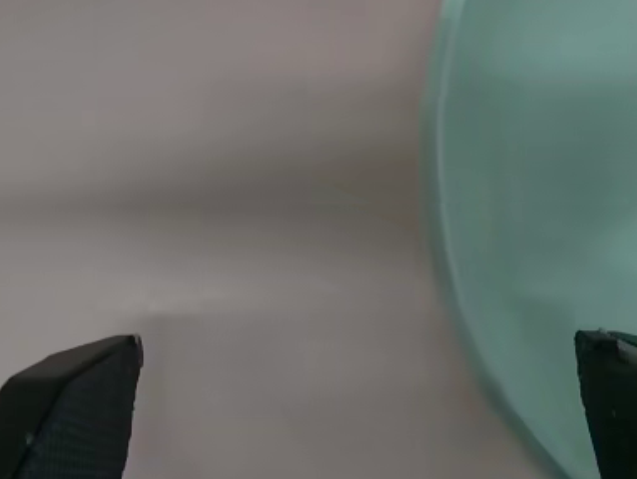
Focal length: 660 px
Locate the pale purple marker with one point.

no pale purple marker in view

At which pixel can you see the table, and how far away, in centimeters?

(107, 134), 12.8 centimetres

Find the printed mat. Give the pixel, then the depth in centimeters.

not in this picture

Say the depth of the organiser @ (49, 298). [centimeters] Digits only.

not in this picture

